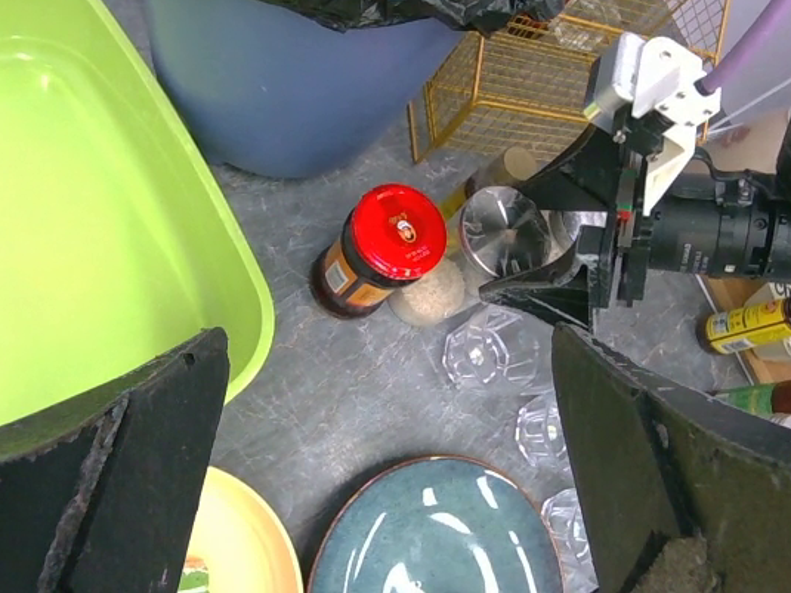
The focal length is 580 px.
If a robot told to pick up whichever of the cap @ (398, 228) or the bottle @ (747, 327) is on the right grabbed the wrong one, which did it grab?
The cap
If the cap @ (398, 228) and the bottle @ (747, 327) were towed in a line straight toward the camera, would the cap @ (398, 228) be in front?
Yes
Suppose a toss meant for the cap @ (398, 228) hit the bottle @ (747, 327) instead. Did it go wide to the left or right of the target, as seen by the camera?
Right
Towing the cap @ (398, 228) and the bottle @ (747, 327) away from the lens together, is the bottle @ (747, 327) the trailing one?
No
